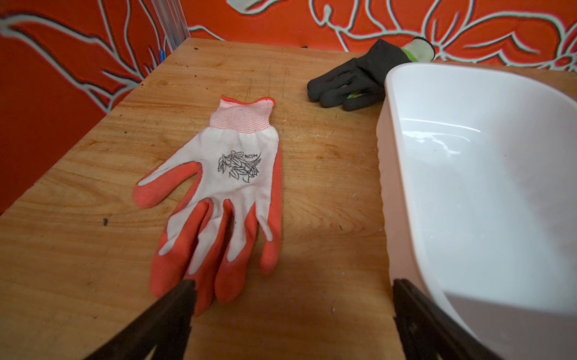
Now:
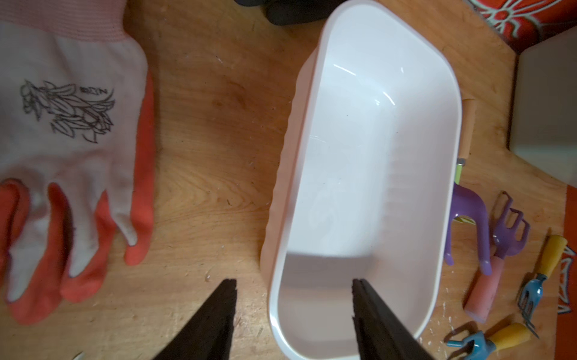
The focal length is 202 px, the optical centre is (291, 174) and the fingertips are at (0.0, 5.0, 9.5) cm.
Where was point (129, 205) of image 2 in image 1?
[267, 212]
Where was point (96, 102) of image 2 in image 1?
[251, 162]
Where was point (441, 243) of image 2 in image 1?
out of view
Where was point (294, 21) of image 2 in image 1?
[361, 106]
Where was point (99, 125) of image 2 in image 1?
[251, 172]
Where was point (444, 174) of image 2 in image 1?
out of view
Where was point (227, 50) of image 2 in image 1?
[322, 130]
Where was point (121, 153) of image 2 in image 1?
[264, 182]
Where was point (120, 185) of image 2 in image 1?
[263, 197]
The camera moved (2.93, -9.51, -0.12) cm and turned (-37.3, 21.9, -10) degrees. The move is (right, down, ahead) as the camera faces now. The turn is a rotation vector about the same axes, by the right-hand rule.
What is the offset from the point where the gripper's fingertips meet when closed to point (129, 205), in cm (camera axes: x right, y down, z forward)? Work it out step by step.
Same point in image 1: (267, 212)
Lens distortion: small
Corrected for the turn = (267, 212) rotated by (37.3, -21.9, 10) degrees = (175, 52)
Parallax in y = 52 - 205 = -153 px
Pixels from centre = 52 - 174 = -122 px
Depth = (focal length × move down - pixels from centre × move ahead) / parallax = (202 × (-9.51) - (-122) × (-0.12)) / (-153) = (-1921.02 - 14.64) / (-153) = -1935.66 / (-153) = 12.7 cm
Right of the camera = (x - centre x) × depth / focal length = (129 - 291) × 12.7 / 202 = -10.2 cm
Down from the camera = (y - centre y) × depth / focal length = (205 - 174) × 12.7 / 202 = 1.9 cm
Offset = (right, down, depth) - fingertips = (-10.2, 1.9, 12.7) - (0.0, 5.0, 9.5) = (-10.2, -3.1, 3.2) cm
Would closing now pinch that exact spot? no
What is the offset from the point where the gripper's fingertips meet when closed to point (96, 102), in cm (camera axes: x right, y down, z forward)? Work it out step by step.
Same point in image 1: (251, 162)
Lens distortion: small
Corrected for the turn = (251, 162) rotated by (37.3, -21.9, 10) degrees = (142, -47)
Parallax in y = -47 - 102 = -149 px
Pixels from centre = -47 - 174 = -221 px
Depth = (focal length × move down - pixels from centre × move ahead) / parallax = (202 × (-9.51) - (-221) × (-0.12)) / (-149) = (-1921.02 - 26.52) / (-149) = -1947.54 / (-149) = 13.1 cm
Right of the camera ≈ -12.7 cm
Down from the camera ≈ -4.3 cm
Offset = (right, down, depth) - fingertips = (-12.7, -4.3, 13.1) - (0.0, 5.0, 9.5) = (-12.7, -9.3, 3.6) cm
Would closing now pinch that exact spot? no
